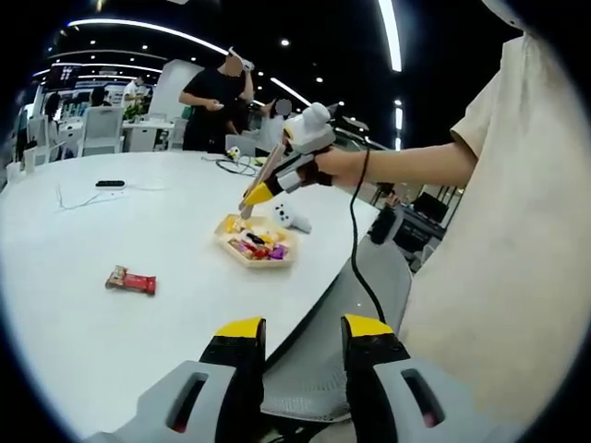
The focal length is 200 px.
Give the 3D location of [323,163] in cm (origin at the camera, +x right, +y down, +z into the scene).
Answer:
(3.7, -10.0, 29.8)

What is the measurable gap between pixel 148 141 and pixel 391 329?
3101mm

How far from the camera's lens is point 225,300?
29.6cm

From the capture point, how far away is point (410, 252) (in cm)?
260.4

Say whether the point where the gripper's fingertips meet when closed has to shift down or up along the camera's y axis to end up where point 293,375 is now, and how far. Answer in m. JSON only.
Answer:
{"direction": "down", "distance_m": 0.159}

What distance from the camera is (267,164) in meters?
0.309

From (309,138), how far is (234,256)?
0.272 m

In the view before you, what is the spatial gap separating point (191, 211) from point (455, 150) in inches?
25.04

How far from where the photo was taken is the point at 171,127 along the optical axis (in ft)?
7.362

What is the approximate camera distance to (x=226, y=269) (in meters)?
0.364

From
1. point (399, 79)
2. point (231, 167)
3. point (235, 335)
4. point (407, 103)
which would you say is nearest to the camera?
point (235, 335)

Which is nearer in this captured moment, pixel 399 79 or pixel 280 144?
pixel 280 144

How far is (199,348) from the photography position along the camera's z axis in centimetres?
20.0

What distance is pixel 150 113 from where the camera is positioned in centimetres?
344.6

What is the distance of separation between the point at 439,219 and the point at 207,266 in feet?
11.940

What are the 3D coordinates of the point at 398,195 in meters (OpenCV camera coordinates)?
(2.454, -0.787, 4.411)

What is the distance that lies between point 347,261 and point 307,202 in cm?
47.8

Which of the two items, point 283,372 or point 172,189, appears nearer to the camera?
point 283,372

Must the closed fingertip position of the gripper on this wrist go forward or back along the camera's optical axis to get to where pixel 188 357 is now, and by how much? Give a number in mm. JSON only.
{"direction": "forward", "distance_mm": 55}

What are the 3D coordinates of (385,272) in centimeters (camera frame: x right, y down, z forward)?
(18.4, 9.9, 38.5)

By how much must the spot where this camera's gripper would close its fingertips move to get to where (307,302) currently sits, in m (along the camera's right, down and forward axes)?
(0.016, 0.099, 0.243)

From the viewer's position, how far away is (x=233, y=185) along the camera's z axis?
81.6 cm

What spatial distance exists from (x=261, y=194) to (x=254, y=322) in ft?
0.769

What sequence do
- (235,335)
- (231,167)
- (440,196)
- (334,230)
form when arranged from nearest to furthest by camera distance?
(235,335) < (334,230) < (231,167) < (440,196)

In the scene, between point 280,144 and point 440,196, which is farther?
point 440,196

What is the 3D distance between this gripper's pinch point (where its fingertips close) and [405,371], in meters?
0.086

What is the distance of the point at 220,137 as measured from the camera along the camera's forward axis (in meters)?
1.416
